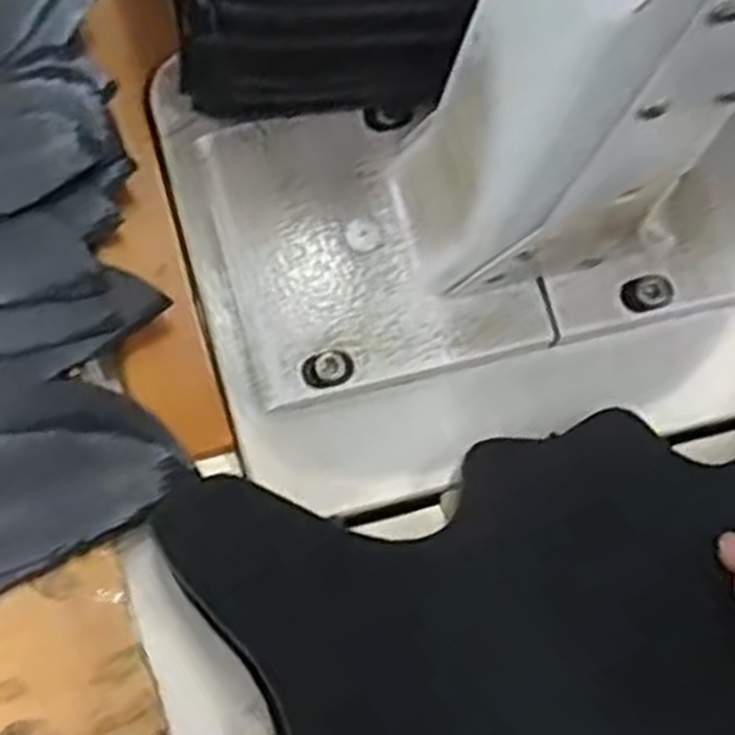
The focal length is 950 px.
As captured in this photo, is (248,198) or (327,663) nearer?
(327,663)

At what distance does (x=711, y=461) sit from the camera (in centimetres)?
32.4

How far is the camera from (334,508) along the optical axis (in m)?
0.314

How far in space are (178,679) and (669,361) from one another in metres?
0.198

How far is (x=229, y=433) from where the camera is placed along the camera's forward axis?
320mm

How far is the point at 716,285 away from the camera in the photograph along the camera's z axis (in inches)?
13.87

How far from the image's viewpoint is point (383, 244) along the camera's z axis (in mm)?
336

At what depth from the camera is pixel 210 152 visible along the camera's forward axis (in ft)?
1.114

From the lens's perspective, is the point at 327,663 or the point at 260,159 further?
the point at 260,159

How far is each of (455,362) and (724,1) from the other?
0.464ft

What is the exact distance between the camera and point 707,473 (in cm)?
32.0

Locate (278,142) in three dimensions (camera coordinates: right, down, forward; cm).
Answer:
(-3.2, -7.5, 34.4)

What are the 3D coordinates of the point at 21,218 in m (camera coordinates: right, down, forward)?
(-0.121, -0.051, 0.336)

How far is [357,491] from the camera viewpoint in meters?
0.316

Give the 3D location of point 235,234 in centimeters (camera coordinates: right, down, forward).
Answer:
(-4.6, -4.3, 33.2)

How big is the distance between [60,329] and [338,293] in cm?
9.5

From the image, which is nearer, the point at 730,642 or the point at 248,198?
the point at 730,642

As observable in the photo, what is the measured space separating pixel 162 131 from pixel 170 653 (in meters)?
0.183

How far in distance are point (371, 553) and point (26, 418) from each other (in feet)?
0.399

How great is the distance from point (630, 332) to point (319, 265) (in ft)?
0.356

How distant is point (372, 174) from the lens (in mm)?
341
